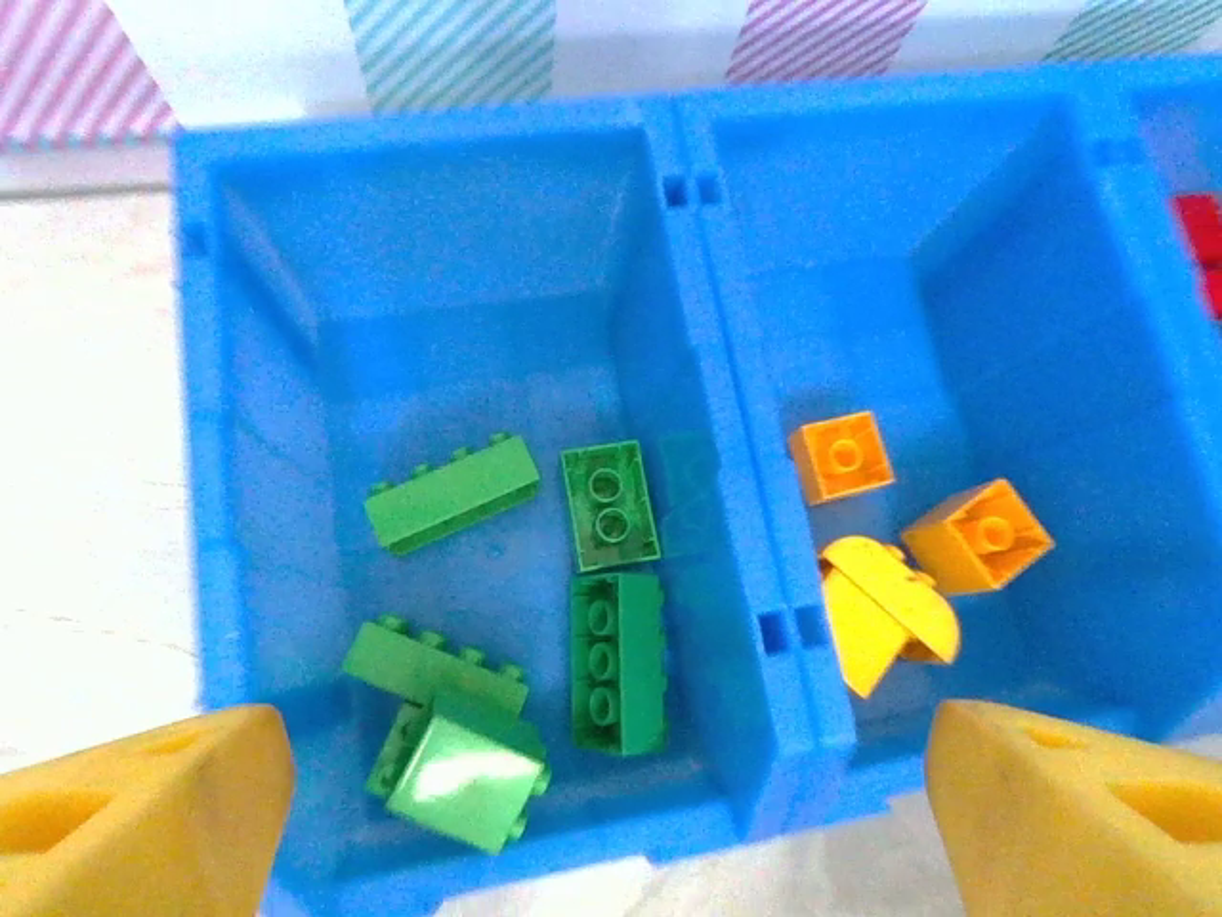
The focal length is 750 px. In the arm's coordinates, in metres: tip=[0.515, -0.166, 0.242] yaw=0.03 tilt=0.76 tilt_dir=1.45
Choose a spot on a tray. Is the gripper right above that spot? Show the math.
Tray: at (716, 287)
Going straight down, the gripper lands at: (532, 707)
Gap right in the image ≈ 0.049 m
Gap up in the image ≈ 0.122 m
Image right, in the arm's axes = (cos(yaw), sin(yaw)) = (cos(0.03), sin(0.03)) = (1.000, 0.030)
Image up, in the arm's axes = (-sin(yaw), cos(yaw)) = (-0.030, 1.000)
Move = gap right × image right + gap up × image up = 0.049 × (1.000, 0.030) + 0.122 × (-0.030, 1.000) = (0.045, 0.123) m
New position = tip + move = (0.515, -0.166) + (0.045, 0.123) = (0.560, -0.043) m
Distance to move = √(0.045² + 0.123²) = 0.131 m
Lined up (within 0.02 m)? 0.131 ≥ 0.02, so no
